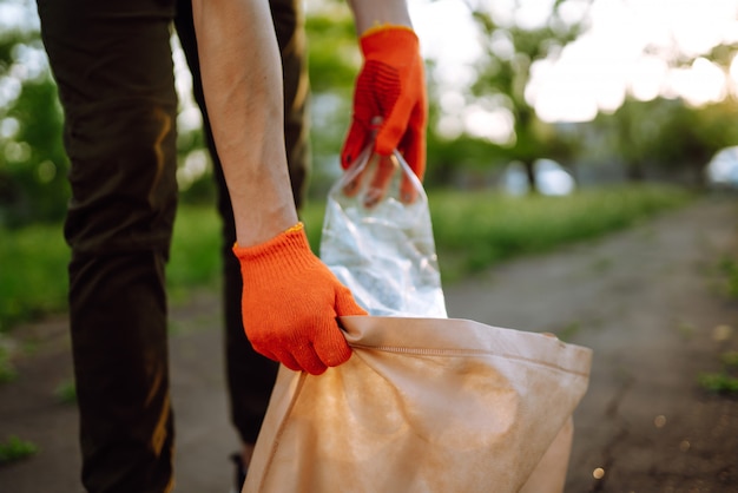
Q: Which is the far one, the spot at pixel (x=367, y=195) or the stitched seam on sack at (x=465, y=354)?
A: Looks like the spot at pixel (x=367, y=195).
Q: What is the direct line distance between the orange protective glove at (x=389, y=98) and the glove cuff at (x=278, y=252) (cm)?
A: About 32.5 cm.
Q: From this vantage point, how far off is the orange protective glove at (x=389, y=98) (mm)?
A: Around 1291 mm.
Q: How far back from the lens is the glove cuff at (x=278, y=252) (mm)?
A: It's roughly 1083 mm from the lens.
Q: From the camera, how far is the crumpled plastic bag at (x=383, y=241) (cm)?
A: Somewhere near 133.9 cm.
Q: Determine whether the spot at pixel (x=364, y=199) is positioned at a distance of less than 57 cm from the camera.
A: no
